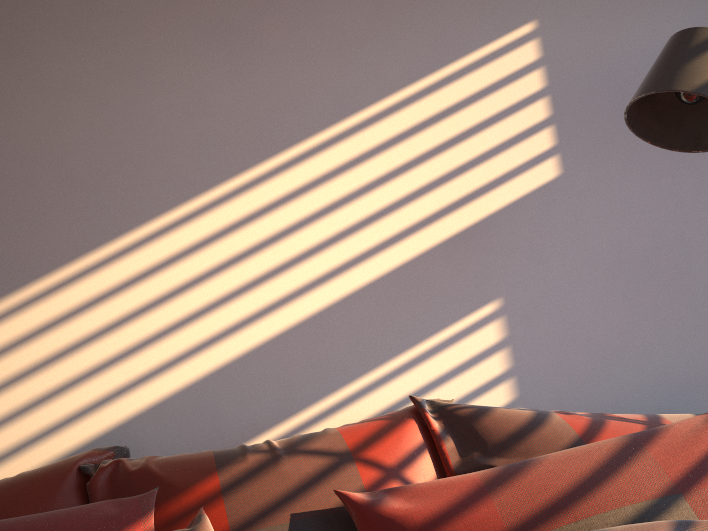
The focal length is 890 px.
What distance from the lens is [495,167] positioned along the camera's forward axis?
210 centimetres

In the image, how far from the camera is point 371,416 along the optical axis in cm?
196

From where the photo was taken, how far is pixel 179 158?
77.8 inches

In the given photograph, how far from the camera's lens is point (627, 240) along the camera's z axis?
2131 mm

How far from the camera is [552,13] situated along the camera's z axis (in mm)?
2186

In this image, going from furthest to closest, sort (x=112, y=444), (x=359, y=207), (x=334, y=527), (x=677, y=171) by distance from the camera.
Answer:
(x=677, y=171)
(x=359, y=207)
(x=112, y=444)
(x=334, y=527)

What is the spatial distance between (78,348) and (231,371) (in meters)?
0.33

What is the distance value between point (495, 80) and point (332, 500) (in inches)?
43.1

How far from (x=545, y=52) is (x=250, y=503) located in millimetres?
1286

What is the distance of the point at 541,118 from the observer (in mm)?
2142

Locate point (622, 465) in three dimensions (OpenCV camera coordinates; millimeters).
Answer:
(440, 328, 1451)

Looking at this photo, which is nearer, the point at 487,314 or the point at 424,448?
the point at 424,448

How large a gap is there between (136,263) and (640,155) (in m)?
1.21

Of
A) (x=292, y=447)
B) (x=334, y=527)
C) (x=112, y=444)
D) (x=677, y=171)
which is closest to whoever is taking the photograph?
(x=334, y=527)

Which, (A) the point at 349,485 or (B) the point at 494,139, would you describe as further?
(B) the point at 494,139

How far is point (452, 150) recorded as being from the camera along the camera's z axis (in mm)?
2090

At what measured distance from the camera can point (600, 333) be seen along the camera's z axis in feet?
6.84

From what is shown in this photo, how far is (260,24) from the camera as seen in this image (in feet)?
6.76

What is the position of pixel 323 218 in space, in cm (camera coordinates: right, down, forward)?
(-7, -11, 201)

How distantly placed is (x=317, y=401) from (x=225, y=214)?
46 centimetres

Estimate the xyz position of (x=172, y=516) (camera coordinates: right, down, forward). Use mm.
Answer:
(-323, 446, 1533)

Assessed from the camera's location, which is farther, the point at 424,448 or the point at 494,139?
the point at 494,139

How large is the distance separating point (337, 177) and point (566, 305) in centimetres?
61
